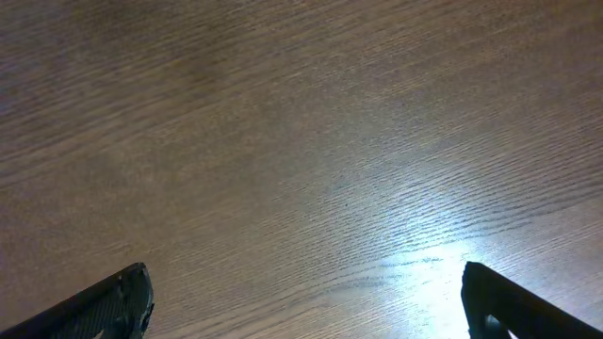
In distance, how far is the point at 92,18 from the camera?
6.91 inches

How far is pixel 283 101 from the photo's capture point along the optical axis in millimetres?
198

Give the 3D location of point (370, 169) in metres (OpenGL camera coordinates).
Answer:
(0.051, 0.000, -0.215)

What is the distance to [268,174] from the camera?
208 millimetres

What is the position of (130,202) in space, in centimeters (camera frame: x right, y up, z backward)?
(-11.2, -2.3, -20.2)

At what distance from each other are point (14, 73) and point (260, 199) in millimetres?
163

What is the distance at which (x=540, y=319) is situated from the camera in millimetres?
64

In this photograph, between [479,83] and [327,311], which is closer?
[479,83]

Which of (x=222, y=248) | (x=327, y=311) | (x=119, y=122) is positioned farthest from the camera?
(x=327, y=311)

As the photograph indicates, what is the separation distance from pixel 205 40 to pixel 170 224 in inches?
4.83

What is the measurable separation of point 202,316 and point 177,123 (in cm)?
14.3

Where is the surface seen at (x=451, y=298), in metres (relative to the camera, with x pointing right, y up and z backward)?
(0.125, -0.106, -0.248)

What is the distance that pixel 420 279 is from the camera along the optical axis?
240 mm

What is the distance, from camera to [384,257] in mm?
232

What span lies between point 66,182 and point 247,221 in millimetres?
118

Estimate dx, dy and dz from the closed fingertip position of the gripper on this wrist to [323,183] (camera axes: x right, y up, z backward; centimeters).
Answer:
(1.7, 2.5, -11.9)

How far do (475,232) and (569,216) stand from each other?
0.266ft

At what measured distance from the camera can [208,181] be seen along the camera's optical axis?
0.670ft

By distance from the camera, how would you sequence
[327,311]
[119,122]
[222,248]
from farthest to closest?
1. [327,311]
2. [222,248]
3. [119,122]

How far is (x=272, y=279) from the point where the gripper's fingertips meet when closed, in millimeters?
141

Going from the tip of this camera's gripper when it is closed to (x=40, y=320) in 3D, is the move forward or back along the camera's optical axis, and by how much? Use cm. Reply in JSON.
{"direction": "back", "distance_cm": 3.4}

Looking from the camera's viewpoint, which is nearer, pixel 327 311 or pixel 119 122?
pixel 119 122

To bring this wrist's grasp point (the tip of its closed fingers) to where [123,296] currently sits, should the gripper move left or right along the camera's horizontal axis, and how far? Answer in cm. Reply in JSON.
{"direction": "left", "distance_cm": 4.6}

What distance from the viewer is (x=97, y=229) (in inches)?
8.01

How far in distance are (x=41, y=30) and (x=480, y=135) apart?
0.288 metres

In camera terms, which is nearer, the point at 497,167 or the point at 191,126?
the point at 191,126

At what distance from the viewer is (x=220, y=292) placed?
0.223 metres
